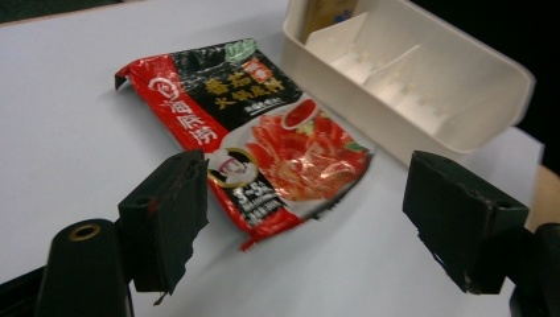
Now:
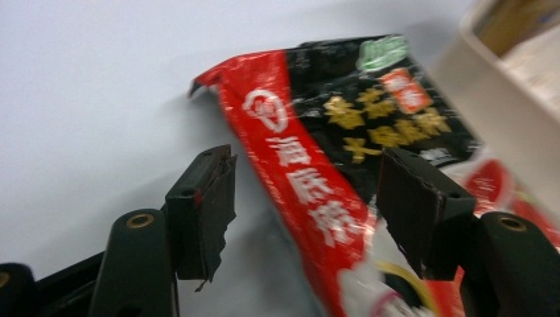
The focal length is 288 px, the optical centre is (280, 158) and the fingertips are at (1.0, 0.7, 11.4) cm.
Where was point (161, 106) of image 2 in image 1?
[98, 97]
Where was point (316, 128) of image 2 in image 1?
[196, 95]
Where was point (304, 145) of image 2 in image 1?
[188, 104]
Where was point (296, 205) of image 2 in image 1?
[182, 130]
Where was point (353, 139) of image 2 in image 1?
[219, 98]
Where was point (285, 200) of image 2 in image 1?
[175, 128]
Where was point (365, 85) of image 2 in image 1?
[231, 70]
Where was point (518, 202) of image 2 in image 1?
[317, 118]
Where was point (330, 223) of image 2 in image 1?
[202, 136]
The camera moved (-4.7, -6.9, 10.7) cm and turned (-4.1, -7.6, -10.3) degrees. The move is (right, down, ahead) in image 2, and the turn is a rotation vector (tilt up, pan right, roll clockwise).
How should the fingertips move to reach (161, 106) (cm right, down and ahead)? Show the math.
In image 1: (98, 97)
Lens distortion: small
Corrected for the turn = (98, 97) rotated by (4.1, 7.6, 10.3) degrees = (159, 53)
Shift in y = 53 - 106 = -53 px
Pixels from centre = 53 - 158 = -105 px
Depth = (focal length · move down - pixels from centre · move ahead) / shift = (288 · (-6.9) - (-105) · 10.7) / (-53) = (-1987.2 - (-1123.5)) / (-53) = -863.7 / (-53) = 16.3 cm
Right of the camera = (x - centre x) · depth / focal length = (161 - 280) · 16.3 / 288 = -6.7 cm
Down from the camera = (y - centre y) · depth / focal length = (106 - 158) · 16.3 / 288 = -2.9 cm
From the fingertips = (right, down, depth) - fingertips = (-6.7, -2.9, 16.3) - (1.0, 0.7, 11.4) = (-7.7, -3.6, 4.9) cm
Would closing now pinch that exact spot? no
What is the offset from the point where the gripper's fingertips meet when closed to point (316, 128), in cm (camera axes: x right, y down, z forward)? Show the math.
In image 1: (196, 95)
Lens distortion: small
Corrected for the turn = (196, 95) rotated by (4.1, 7.6, 10.3) degrees = (249, 64)
Shift in x = 249 - 316 = -67 px
Pixels from centre = 249 - 280 = -31 px
Depth = (focal length · move right - pixels from centre · move ahead) / shift = (288 · (-4.7) - (-31) · 10.7) / (-67) = (-1353.6 - (-331.7)) / (-67) = -1021.9 / (-67) = 15.3 cm
Right of the camera = (x - centre x) · depth / focal length = (316 - 280) · 15.3 / 288 = 1.9 cm
Down from the camera = (y - centre y) · depth / focal length = (128 - 158) · 15.3 / 288 = -1.6 cm
From the fingertips = (right, down, depth) - fingertips = (1.9, -1.6, 15.3) - (1.0, 0.7, 11.4) = (0.9, -2.3, 3.9) cm
Would closing now pinch that exact spot? no
